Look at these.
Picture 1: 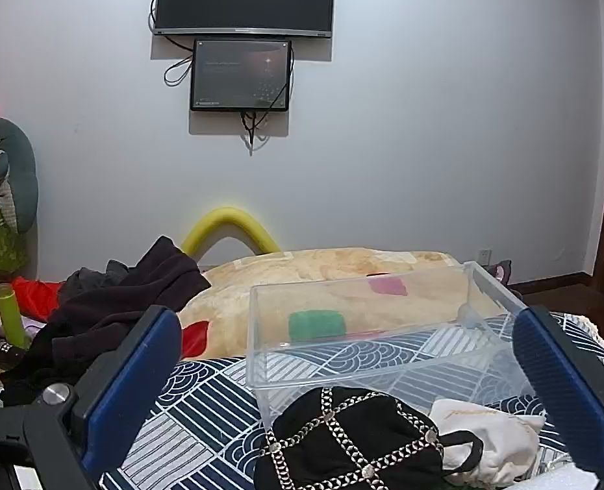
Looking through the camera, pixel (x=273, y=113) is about 1.57 meters away.
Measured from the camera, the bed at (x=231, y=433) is 0.31 meters away.
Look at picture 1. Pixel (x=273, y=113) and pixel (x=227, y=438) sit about 1.44 meters from each other.
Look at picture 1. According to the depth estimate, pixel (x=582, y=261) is 2.08 meters from the camera.
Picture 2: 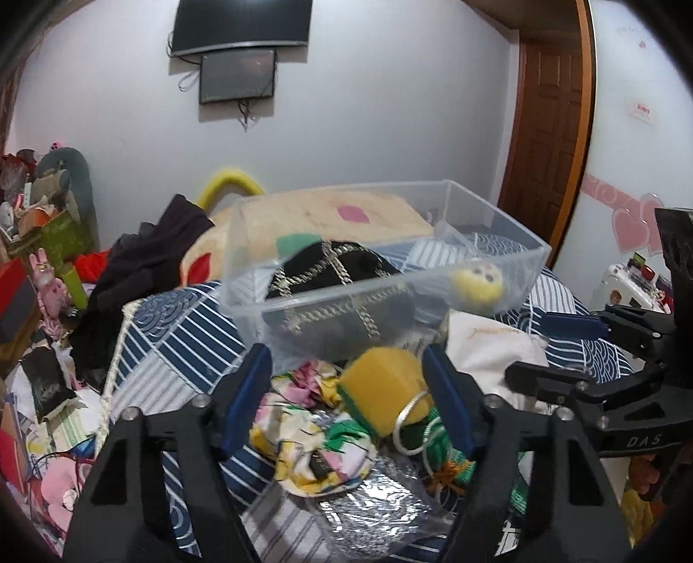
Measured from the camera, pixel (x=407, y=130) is 1.50 meters away.
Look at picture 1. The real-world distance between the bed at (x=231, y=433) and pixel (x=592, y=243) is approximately 2.50 meters.
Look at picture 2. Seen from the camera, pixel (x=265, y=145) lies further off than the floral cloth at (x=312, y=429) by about 1.16 meters.
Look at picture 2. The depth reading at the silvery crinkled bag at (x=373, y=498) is 0.10 meters.
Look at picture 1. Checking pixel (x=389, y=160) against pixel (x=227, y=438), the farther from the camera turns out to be pixel (x=389, y=160).
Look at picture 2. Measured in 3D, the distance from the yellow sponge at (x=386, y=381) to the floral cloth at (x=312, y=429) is 0.04 meters.
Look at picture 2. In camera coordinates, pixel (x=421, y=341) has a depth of 0.20 meters.
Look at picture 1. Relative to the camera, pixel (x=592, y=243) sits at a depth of 2.00 meters.
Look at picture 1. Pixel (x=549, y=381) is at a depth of 0.08 meters.
